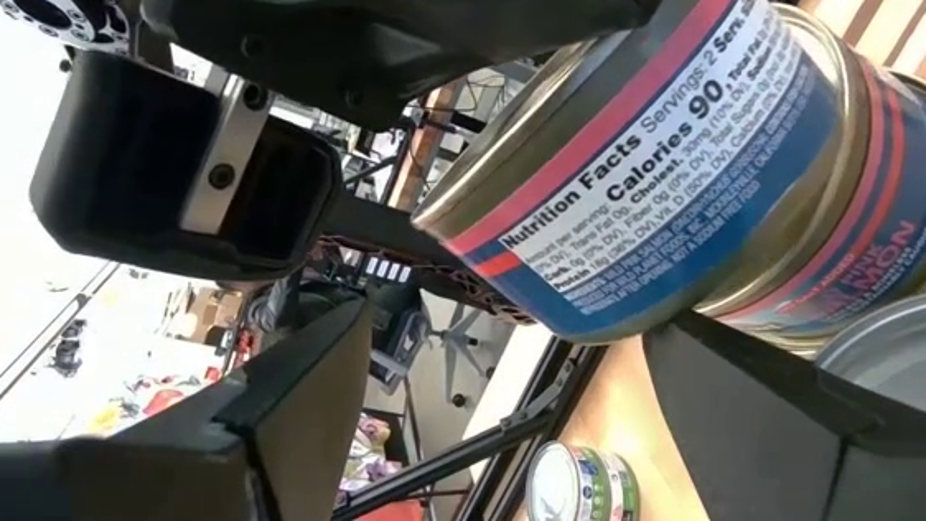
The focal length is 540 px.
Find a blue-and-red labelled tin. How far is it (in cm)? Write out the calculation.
Pixel: (872, 262)
Opposite edges: (802, 336), (925, 103)
Apparent size = sqrt((925 - 802)^2 + (336 - 103)^2) = 263 px
Real size: about 6.0 cm
Distance from the camera = focal length * real size / apparent size = 540 * 6.0 / 263 = 12.3 cm
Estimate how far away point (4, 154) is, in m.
3.225
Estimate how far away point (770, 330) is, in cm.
13.2
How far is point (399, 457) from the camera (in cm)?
293.5
